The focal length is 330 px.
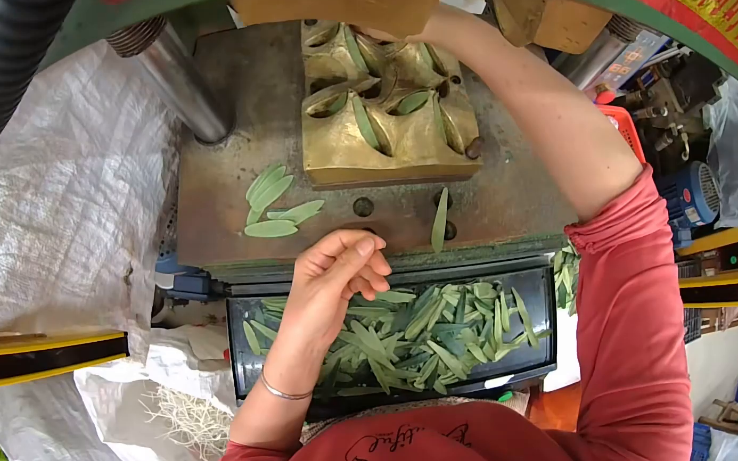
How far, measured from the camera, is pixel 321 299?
270 millimetres

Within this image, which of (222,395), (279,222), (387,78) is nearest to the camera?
(387,78)

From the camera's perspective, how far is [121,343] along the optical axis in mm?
270

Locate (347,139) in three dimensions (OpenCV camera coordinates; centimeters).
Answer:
(-1.8, -7.9, 27.7)

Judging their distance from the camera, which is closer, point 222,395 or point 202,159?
point 202,159

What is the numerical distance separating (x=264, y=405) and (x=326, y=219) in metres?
0.207

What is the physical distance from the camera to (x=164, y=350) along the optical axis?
406 mm

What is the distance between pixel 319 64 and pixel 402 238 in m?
0.194

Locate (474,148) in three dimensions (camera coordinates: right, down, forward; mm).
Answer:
(95, -72, 278)

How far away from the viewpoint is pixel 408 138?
0.283 m

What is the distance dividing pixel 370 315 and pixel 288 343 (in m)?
0.188

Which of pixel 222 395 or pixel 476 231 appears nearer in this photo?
pixel 476 231

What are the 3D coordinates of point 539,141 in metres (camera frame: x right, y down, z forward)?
(0.127, -0.064, 0.214)

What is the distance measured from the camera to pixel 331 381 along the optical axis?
0.418 m

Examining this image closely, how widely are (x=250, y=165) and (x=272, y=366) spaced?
21.5 cm

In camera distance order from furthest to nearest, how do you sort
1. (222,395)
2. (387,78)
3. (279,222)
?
(222,395) > (279,222) > (387,78)

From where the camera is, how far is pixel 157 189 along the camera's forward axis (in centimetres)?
38.9

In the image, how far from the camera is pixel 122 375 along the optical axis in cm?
37.6

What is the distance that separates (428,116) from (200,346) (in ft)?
1.901

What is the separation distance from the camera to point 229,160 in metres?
0.340

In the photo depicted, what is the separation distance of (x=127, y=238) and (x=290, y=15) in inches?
13.17

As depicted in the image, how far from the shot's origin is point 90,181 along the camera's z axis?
0.764 feet
